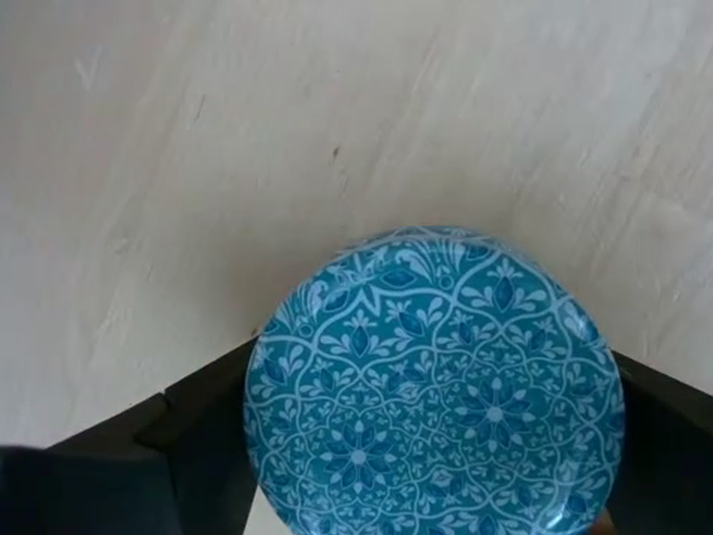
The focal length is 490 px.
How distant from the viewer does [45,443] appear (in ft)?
0.411

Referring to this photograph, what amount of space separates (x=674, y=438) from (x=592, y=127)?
2.47 inches

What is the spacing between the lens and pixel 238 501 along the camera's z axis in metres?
0.082

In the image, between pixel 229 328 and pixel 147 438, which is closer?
pixel 147 438

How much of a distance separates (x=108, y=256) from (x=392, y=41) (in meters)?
0.081

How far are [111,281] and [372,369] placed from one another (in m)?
0.077

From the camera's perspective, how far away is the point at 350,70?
0.340 ft

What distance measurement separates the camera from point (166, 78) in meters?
0.109

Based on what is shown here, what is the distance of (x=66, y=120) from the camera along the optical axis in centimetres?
11.3

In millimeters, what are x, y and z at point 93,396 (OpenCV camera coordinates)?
(-65, 32, 122)

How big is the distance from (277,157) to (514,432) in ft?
0.243

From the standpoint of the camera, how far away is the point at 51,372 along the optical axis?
0.401ft

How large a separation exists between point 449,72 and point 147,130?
0.068 m

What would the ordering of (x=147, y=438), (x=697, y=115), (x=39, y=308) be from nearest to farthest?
(x=147, y=438) < (x=697, y=115) < (x=39, y=308)

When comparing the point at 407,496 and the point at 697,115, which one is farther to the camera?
the point at 697,115

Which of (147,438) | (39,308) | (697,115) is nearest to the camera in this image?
(147,438)

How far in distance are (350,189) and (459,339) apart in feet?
0.162

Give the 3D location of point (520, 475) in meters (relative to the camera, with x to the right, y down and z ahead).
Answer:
(0.025, 0.031, 0.071)

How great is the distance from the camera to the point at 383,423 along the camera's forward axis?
7.3cm

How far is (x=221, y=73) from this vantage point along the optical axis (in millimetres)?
107

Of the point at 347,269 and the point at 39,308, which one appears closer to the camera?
the point at 347,269

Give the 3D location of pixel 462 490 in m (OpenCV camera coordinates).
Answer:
(0.016, 0.034, 0.073)

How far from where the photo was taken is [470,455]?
0.072 m
